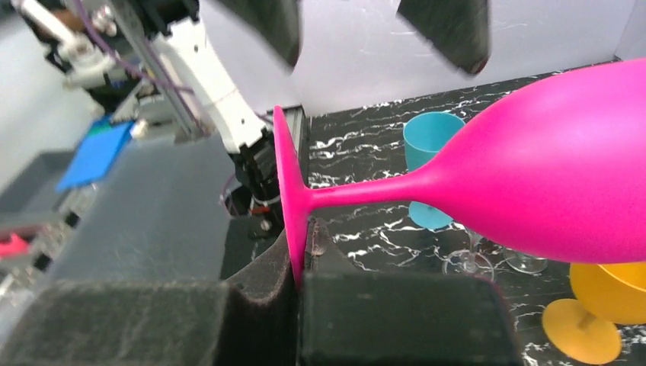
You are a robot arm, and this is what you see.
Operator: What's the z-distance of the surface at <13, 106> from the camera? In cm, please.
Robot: 201.8
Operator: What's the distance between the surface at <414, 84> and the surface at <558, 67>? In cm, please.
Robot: 33.3
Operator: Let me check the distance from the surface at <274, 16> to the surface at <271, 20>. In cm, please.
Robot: 0.2
